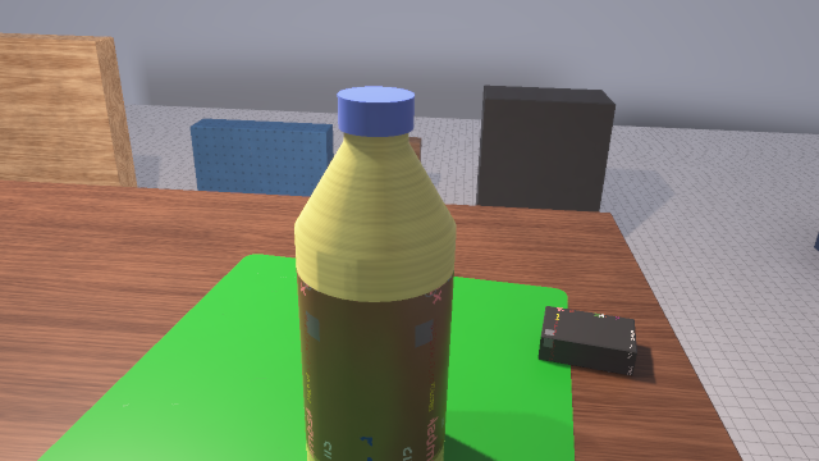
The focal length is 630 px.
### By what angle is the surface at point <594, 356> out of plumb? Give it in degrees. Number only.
0

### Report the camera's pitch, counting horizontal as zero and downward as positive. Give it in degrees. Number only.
24

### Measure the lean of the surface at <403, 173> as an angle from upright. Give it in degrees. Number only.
31

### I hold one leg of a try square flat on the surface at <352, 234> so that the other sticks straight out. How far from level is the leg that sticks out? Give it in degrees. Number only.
30

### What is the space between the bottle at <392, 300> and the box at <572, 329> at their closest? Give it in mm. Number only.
94

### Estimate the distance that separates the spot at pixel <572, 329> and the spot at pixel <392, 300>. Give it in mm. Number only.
189

